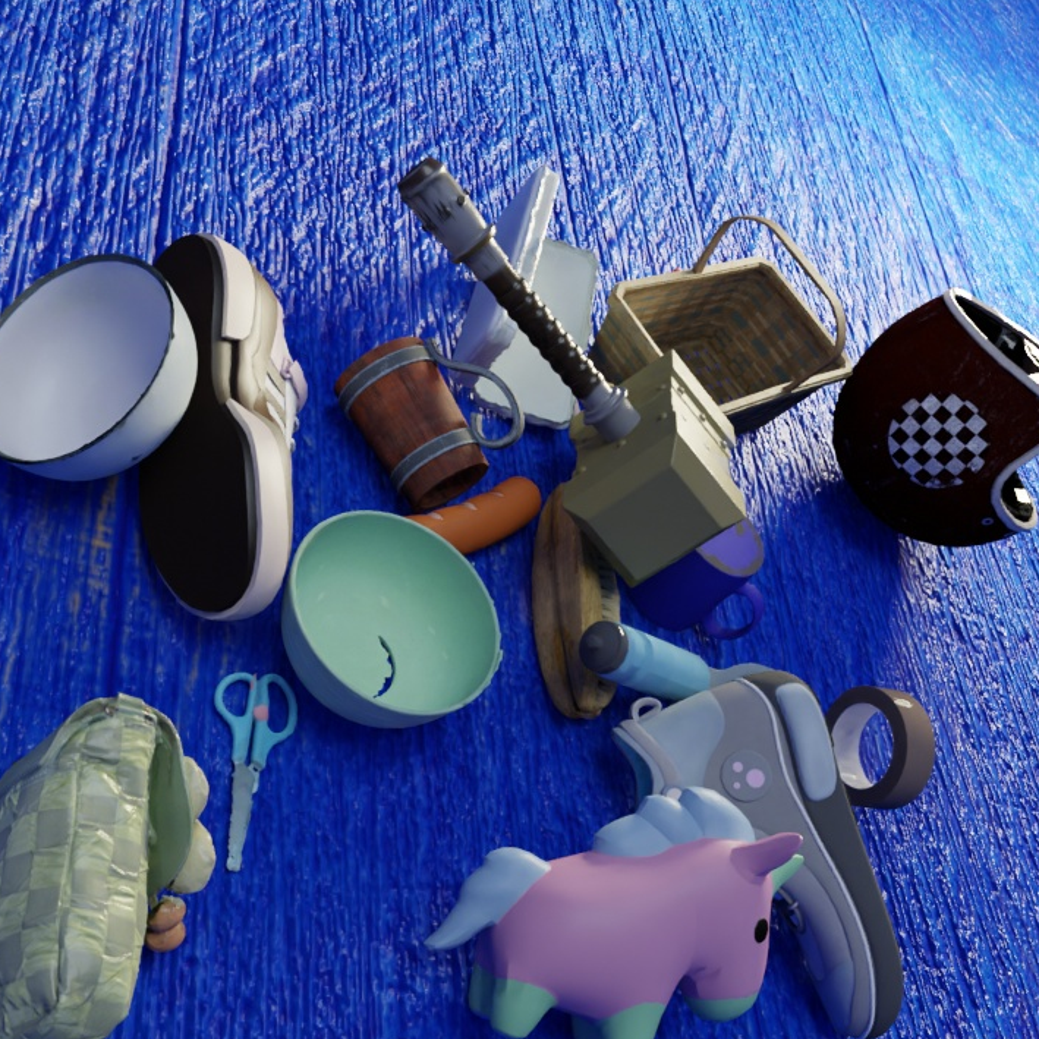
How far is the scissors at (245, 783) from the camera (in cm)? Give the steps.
Edge pixels: (226, 675), (240, 869)
Actual size across the view: about 11.8 cm
Apparent size = sqrt((240 - 226)^2 + (869 - 675)^2) = 195 px
Focal length: about 1340 px
Distance = focal length * actual size / apparent size = 1340 * 11.8 / 195 = 81.1 cm
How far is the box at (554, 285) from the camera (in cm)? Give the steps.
Edge pixels: (553, 170), (495, 415)
Actual size across the view: about 21.2 cm
Apparent size = sqrt((553 - 495)^2 + (415 - 170)^2) = 252 px
Distance = focal length * actual size / apparent size = 1340 * 21.2 / 252 = 112.7 cm
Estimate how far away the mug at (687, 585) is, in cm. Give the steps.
Edge pixels: (639, 614), (763, 546)
Actual size across the view: about 11.3 cm
Apparent size = sqrt((763 - 639)^2 + (614 - 546)^2) = 141 px
Distance = focal length * actual size / apparent size = 1340 * 11.3 / 141 = 107.4 cm
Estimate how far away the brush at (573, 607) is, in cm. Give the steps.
Edge pixels: (561, 484), (561, 714)
Actual size across the view: about 17.2 cm
Apparent size = 714 - 484 = 230 px
Distance = focal length * actual size / apparent size = 1340 * 17.2 / 230 = 100.2 cm
